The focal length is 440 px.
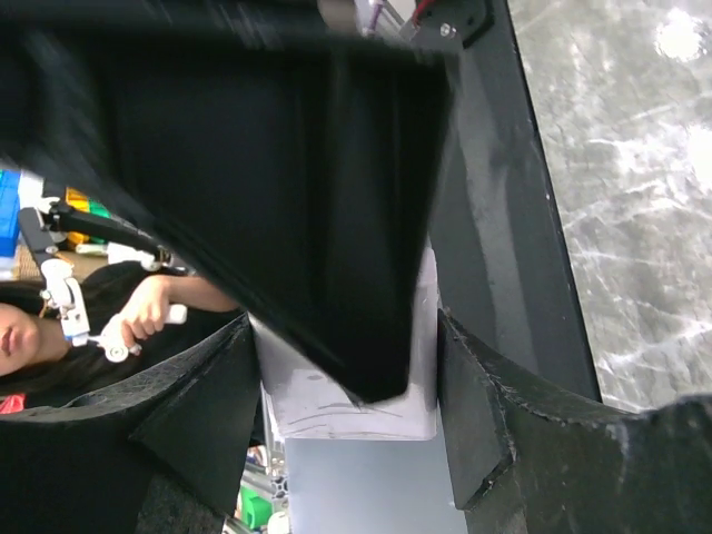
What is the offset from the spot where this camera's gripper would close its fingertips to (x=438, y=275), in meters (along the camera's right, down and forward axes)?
(0.071, -0.009, 0.237)

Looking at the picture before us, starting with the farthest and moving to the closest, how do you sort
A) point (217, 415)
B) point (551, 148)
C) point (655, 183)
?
point (551, 148), point (655, 183), point (217, 415)

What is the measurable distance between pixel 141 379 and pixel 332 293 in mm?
41

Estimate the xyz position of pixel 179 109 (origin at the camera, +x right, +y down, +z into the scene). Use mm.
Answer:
(-29, -25, 69)

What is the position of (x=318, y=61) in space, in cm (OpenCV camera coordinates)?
(-0.8, -3.4, 7.2)

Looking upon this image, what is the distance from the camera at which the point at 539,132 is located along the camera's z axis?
31.0cm

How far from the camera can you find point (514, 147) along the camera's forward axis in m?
0.324

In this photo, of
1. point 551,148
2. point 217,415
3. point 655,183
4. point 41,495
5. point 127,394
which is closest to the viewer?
point 41,495

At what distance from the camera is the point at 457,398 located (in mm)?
102

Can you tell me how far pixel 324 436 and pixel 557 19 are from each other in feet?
1.025

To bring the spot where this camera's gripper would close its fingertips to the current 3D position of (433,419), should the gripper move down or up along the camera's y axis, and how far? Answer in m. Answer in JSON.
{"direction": "down", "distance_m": 0.028}

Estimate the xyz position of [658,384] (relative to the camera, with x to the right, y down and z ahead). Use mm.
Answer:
(166, 67, 244)

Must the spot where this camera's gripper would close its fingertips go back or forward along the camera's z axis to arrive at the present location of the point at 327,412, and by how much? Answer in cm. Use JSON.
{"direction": "back", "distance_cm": 1.9}

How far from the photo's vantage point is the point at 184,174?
2.82 inches

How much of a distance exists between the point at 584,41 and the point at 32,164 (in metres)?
0.322

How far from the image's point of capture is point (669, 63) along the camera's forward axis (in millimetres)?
242

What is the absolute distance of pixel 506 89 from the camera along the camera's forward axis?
330 millimetres

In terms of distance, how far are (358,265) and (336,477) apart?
50.8 centimetres

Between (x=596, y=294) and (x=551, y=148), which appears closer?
(x=596, y=294)

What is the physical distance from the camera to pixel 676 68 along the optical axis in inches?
9.42

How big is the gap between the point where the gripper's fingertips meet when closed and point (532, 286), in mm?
203

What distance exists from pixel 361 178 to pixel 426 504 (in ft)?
1.287

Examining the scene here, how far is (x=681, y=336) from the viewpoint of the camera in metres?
0.235

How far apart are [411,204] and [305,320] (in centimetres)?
3.3

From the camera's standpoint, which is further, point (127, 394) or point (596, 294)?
point (596, 294)

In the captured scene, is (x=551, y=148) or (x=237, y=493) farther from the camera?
(x=551, y=148)

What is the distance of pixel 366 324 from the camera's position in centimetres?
9.8
